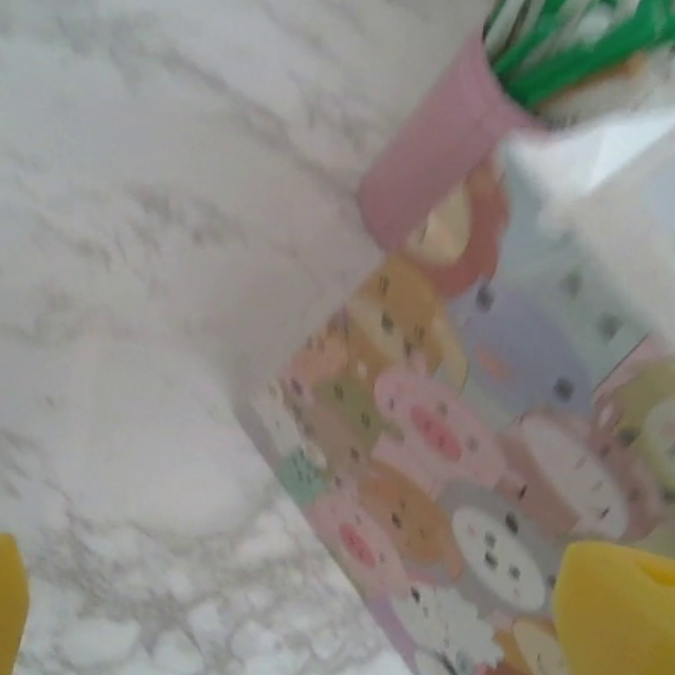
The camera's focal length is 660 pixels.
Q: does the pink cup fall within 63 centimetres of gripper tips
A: Yes
